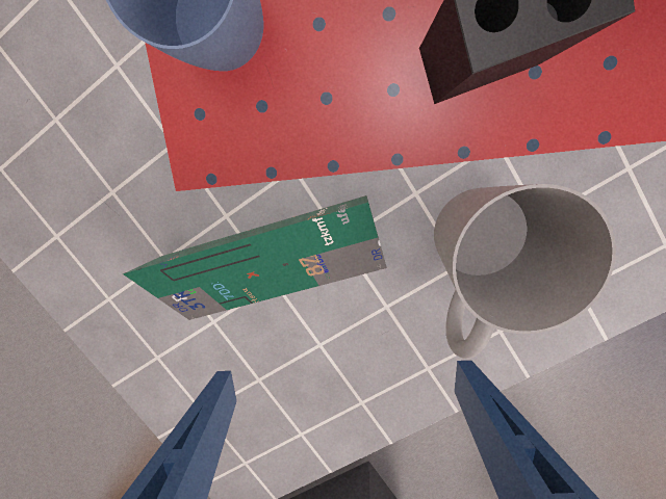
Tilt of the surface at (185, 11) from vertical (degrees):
90 degrees
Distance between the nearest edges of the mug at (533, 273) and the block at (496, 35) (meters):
0.052 m
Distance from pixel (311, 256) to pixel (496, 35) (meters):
0.148 m
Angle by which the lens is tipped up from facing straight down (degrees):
15 degrees
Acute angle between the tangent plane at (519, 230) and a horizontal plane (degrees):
0 degrees
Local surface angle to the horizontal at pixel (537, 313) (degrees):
85 degrees
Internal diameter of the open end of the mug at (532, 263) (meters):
0.070 m
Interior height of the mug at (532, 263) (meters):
0.070 m
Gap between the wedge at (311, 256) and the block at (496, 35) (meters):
0.071 m
